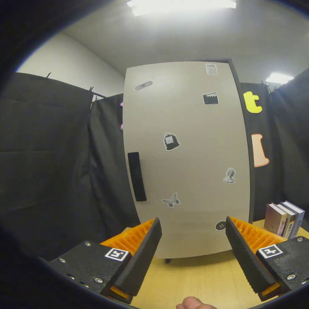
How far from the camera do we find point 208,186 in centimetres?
32.1

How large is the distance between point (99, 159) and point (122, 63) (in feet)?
6.096

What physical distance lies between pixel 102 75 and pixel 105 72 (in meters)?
0.156

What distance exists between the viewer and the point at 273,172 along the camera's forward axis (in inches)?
31.40

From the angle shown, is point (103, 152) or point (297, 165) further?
point (103, 152)

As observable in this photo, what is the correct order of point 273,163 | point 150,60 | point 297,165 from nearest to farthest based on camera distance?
1. point 297,165
2. point 273,163
3. point 150,60

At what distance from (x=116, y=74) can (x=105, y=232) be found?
244.2 cm

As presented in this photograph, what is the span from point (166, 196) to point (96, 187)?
929mm

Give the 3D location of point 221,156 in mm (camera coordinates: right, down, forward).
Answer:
(164, 5, 316)

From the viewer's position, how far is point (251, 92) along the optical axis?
36.90 inches

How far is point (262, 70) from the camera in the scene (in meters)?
1.565

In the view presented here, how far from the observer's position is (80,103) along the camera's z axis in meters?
1.125

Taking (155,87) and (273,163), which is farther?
(273,163)

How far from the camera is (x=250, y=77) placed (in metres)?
1.899

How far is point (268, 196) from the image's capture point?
2.566 feet

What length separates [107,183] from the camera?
1.095 m

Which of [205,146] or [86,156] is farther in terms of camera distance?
[86,156]

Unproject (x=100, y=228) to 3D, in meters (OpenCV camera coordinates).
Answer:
(-0.512, 0.679, 0.978)

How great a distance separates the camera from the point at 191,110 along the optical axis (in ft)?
1.081

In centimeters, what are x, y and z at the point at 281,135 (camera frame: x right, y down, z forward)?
(99.7, -20.4, 78.3)

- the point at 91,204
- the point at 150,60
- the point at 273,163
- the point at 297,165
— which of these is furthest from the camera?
the point at 150,60

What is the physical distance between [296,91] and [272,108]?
1.080ft

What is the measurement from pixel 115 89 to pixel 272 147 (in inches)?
85.84
